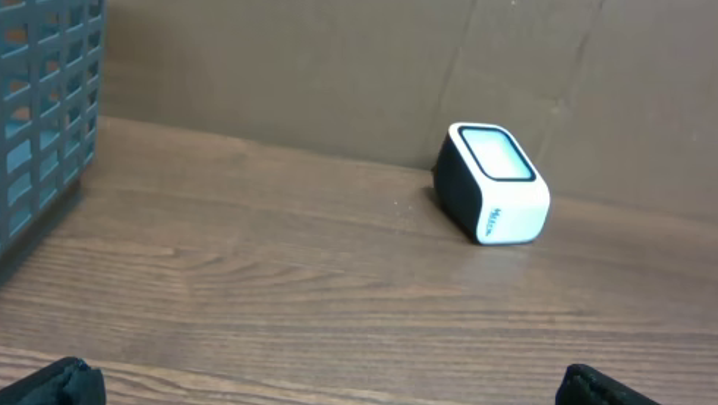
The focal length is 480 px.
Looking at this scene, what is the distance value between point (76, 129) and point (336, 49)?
1.046ft

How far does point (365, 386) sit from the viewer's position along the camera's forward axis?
0.308m

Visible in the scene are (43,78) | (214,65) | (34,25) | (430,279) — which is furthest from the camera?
(214,65)

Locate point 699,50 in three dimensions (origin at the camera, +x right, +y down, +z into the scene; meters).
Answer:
(0.399, -0.178, 0.593)

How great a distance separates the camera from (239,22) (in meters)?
0.551

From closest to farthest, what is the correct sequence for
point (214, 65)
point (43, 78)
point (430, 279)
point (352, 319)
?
point (43, 78)
point (352, 319)
point (430, 279)
point (214, 65)

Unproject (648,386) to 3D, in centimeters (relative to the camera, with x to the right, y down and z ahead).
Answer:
(22.0, 14.1, 37.4)

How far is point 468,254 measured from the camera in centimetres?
48.3

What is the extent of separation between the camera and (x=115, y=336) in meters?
0.293

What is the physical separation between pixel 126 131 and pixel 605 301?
0.552 meters

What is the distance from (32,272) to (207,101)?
12.88 inches

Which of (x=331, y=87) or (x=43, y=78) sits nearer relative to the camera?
(x=43, y=78)

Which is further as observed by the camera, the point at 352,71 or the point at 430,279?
the point at 352,71

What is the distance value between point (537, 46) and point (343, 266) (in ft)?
1.199

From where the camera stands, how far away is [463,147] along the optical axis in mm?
514

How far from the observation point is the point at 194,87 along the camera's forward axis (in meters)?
0.584

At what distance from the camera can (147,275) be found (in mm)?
348

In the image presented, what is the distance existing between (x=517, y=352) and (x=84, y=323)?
313 mm

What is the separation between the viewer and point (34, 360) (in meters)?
0.262

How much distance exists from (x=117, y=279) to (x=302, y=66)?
1.135 ft

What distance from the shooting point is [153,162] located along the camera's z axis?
50.5 centimetres

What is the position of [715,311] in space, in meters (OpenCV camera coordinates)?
(0.355, 0.109, 0.496)

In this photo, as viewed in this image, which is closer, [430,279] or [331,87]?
[430,279]
